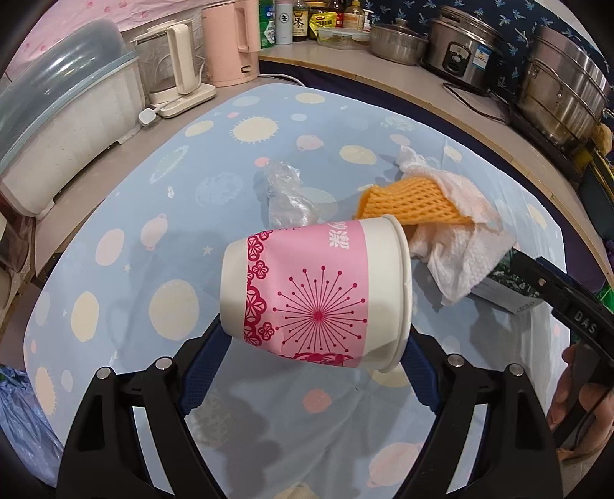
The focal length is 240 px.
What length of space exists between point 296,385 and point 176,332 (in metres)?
0.10

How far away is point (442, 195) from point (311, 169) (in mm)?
144

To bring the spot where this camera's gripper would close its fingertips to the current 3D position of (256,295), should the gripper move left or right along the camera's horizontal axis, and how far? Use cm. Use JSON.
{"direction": "left", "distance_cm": 2.1}

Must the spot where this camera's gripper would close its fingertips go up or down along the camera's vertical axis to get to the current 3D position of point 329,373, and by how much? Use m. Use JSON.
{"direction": "down", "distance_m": 0.054}

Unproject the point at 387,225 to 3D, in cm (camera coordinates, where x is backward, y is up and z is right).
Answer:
(-10.6, 1.1, 3.7)

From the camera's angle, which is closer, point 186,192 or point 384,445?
point 384,445

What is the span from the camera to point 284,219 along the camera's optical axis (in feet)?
0.62

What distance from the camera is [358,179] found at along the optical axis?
0.25m

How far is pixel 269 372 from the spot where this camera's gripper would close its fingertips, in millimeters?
61

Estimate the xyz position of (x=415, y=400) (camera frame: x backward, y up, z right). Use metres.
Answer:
(-0.139, -0.116, 0.082)

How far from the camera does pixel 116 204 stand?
220 mm

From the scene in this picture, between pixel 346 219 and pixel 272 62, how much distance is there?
0.56 metres

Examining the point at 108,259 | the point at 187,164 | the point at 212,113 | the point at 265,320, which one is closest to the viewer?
the point at 265,320

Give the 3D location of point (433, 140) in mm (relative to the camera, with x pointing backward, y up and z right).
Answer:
(-306, 172, 199)

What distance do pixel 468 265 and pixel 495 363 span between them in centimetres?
11.2

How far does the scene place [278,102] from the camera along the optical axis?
338 millimetres

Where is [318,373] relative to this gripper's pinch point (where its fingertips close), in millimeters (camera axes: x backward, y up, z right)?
(-20, -53, 8)

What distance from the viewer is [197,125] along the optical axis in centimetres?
30.0

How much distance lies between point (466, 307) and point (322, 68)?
0.54 m

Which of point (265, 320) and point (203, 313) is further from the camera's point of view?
point (203, 313)

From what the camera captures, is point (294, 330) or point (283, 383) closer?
point (294, 330)

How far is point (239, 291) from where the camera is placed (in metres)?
0.10

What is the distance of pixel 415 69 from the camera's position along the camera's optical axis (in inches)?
19.19

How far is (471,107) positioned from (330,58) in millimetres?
368

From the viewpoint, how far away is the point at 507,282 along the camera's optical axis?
0.482 ft

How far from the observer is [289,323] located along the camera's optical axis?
96 millimetres

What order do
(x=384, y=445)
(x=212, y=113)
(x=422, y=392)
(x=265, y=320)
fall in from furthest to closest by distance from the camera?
(x=212, y=113) > (x=384, y=445) > (x=265, y=320) > (x=422, y=392)
